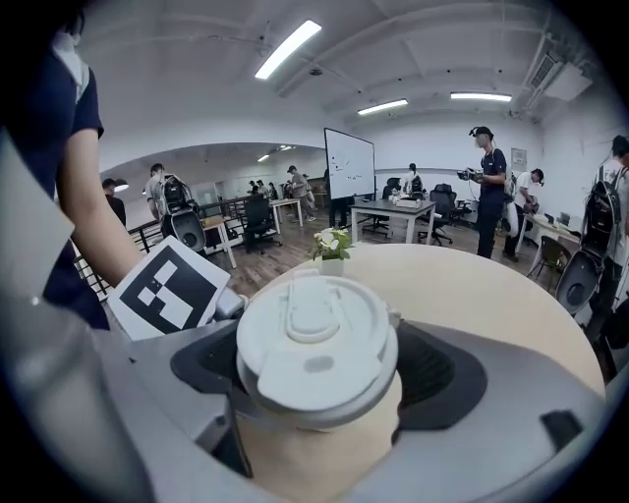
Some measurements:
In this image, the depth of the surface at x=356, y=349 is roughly 0.05 m.
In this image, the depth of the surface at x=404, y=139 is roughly 3.14 m.
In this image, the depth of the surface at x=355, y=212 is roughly 1.72 m.
